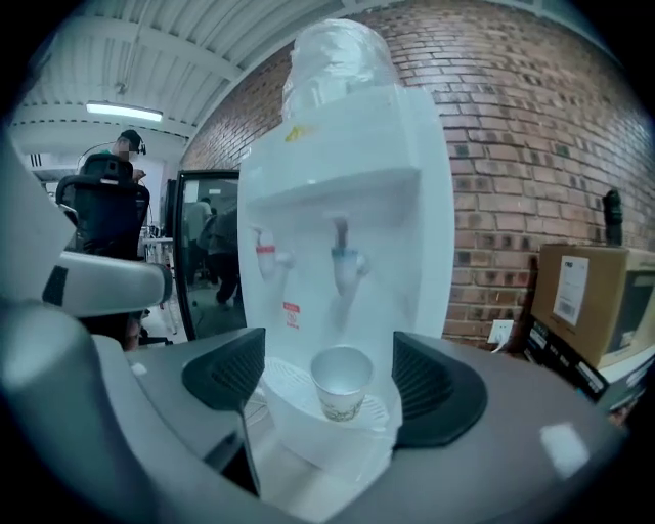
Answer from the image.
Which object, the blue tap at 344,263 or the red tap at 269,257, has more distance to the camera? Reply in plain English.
The red tap lies farther out.
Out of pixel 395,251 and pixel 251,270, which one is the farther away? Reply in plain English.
Pixel 251,270 sits farther back.
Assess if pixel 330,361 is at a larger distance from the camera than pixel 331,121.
Yes
